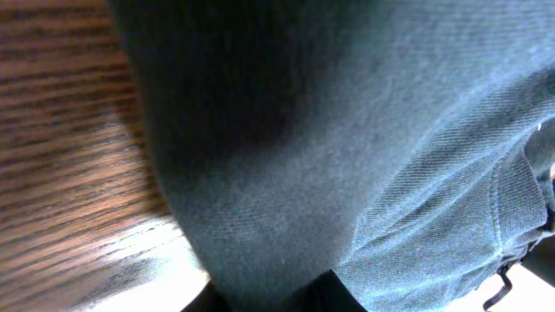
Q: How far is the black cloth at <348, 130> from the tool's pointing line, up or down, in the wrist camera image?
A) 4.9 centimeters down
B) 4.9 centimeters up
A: B
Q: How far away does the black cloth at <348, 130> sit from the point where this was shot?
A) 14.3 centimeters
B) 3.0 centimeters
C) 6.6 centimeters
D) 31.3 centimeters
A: C
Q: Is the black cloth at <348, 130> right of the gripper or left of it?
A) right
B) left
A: A
